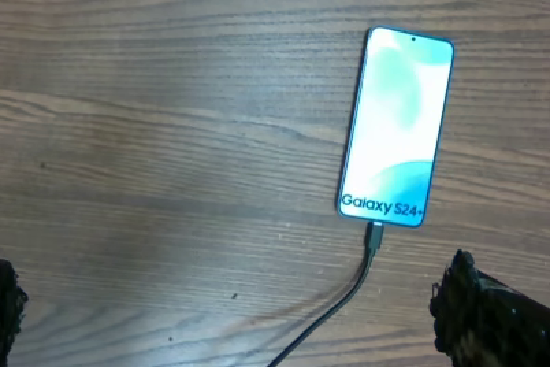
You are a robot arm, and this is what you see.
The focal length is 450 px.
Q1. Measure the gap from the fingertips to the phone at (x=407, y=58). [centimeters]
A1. 31.7

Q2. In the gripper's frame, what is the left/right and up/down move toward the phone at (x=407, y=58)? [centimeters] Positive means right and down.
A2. [14.0, 3.6]

